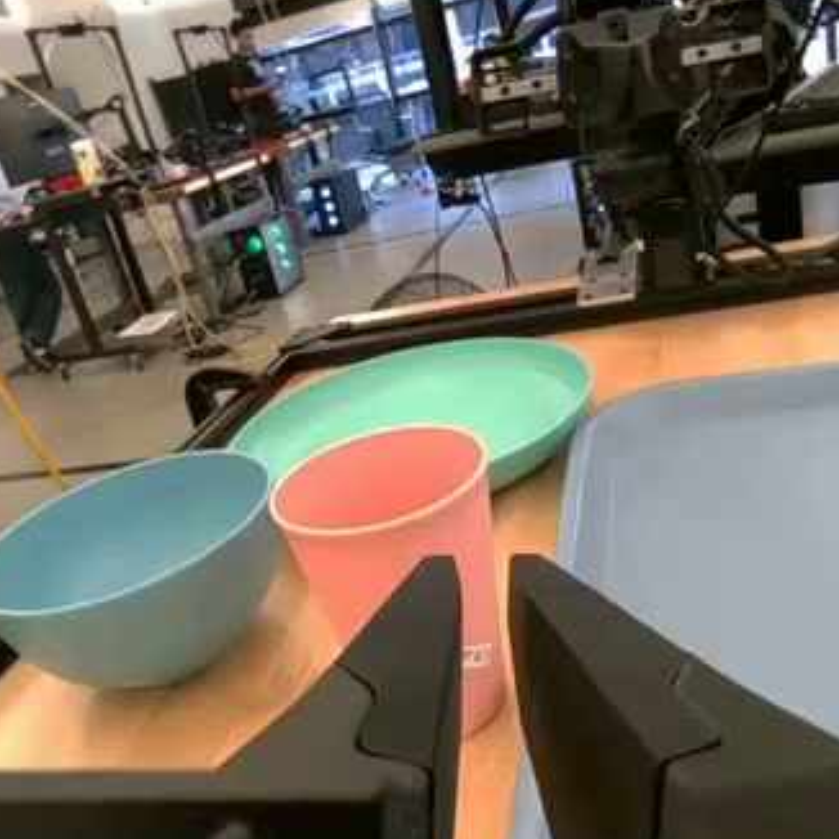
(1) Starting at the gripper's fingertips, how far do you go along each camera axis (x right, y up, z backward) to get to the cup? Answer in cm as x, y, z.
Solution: (-2.4, -1.5, -16.2)
